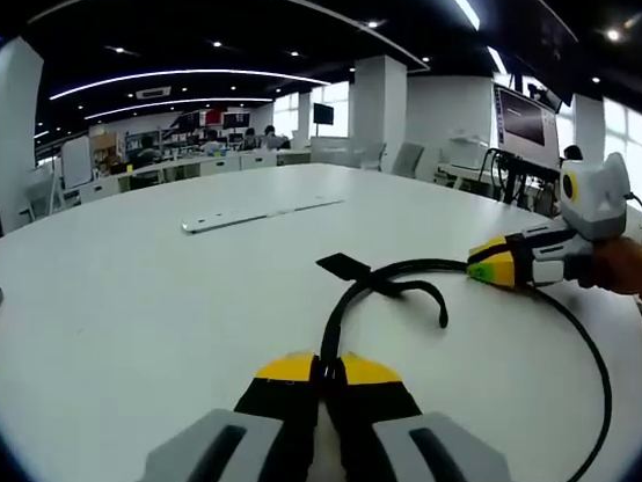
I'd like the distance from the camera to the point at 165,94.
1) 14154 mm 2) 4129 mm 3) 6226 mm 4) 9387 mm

2)

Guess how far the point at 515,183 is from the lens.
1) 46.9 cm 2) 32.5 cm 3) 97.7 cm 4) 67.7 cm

4)

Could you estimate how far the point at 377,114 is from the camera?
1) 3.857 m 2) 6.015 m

1)

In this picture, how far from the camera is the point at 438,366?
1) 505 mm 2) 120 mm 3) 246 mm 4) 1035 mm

2)

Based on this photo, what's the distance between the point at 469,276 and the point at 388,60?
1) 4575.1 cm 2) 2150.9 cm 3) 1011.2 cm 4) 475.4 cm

4)

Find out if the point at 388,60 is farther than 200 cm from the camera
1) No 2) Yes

2)

